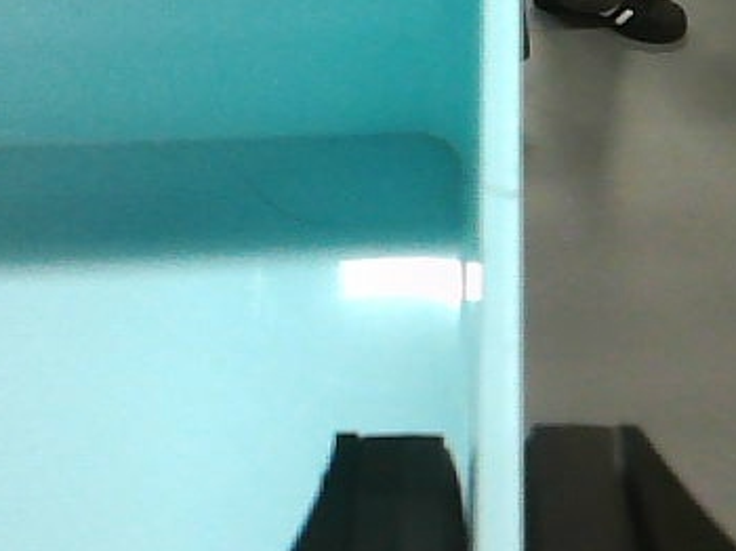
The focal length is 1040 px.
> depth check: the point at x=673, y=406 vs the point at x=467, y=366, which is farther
the point at x=673, y=406
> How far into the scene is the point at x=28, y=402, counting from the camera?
23.6 centimeters
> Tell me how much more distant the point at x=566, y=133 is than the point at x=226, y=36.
137.4 centimeters
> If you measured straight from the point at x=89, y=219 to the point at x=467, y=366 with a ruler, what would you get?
9.6 centimeters
